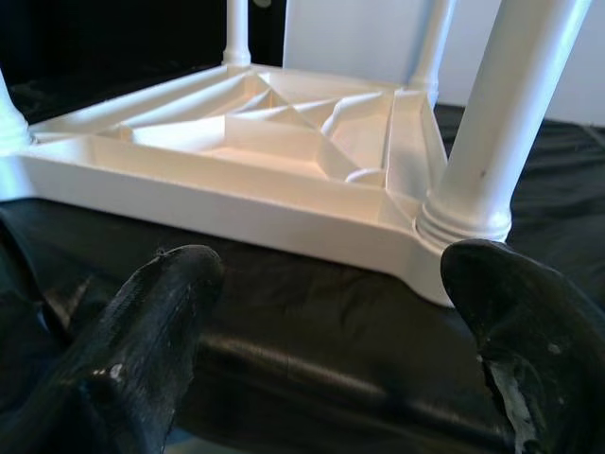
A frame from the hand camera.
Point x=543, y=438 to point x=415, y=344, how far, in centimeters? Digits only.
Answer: 14.0
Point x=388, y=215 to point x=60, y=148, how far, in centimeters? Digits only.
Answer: 26.2
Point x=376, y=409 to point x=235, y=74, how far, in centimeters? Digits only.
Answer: 62.1
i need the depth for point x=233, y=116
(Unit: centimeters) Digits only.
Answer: 40.2
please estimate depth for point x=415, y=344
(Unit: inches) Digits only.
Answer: 7.9
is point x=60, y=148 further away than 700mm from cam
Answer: Nope.
